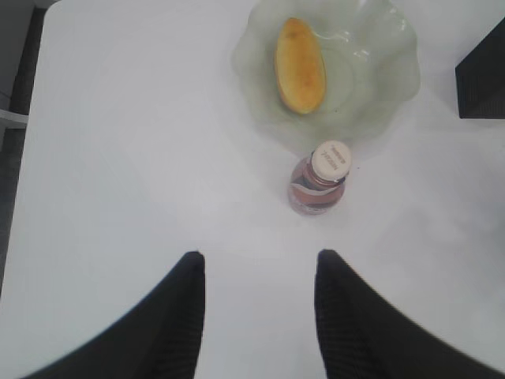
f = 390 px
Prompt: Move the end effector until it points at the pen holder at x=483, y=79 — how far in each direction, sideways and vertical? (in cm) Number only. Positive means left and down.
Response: -25.6, -1.6

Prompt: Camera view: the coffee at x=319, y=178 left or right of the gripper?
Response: right

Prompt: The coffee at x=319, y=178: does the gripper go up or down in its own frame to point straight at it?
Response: down

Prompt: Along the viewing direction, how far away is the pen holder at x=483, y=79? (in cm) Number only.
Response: 44.4

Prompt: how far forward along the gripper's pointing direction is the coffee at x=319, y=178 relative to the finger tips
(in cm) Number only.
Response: 20.3

